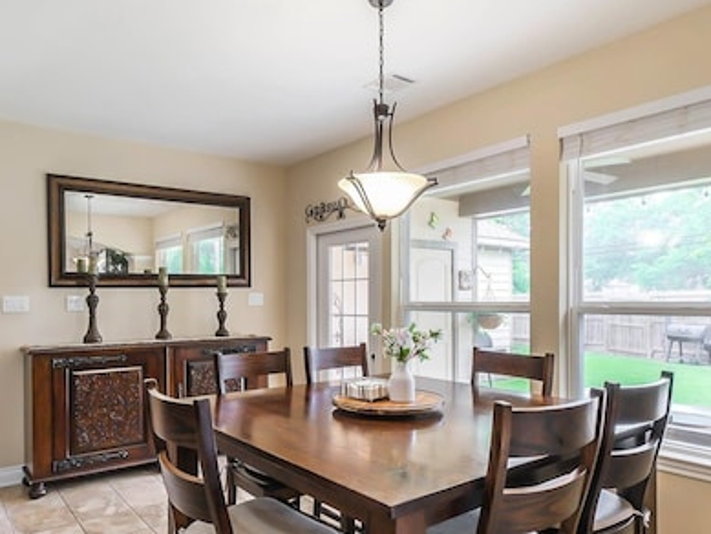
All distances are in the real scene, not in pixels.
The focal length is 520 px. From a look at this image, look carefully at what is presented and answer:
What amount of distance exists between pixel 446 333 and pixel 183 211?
7.72ft

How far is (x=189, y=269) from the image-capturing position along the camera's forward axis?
4311mm

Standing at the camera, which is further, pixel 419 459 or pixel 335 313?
pixel 335 313

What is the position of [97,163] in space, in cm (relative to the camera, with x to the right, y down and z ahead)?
(-198, -79, 389)

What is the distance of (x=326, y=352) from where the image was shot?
2825 mm

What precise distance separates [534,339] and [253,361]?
5.28 feet

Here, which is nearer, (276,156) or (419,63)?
(419,63)

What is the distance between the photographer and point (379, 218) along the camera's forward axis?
7.90ft

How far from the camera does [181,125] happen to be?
376 centimetres

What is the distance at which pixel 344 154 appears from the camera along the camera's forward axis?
434 cm

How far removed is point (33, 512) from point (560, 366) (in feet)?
10.4

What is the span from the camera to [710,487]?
2407mm

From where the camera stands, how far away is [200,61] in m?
2.80

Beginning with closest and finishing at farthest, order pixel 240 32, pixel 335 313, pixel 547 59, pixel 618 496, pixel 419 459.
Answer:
pixel 419 459, pixel 618 496, pixel 240 32, pixel 547 59, pixel 335 313

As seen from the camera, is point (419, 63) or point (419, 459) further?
point (419, 63)

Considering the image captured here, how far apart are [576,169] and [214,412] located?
2284 mm

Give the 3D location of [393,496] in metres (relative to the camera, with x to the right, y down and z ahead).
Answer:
(0.08, 0.53, 1.19)

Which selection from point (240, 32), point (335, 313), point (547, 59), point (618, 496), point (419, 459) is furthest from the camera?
point (335, 313)

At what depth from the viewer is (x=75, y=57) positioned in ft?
8.81

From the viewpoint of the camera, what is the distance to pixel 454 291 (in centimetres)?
367

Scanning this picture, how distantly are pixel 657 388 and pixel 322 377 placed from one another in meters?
3.22

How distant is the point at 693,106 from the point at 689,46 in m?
0.27

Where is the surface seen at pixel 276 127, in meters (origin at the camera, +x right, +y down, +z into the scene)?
(-0.59, -1.02, 3.87)
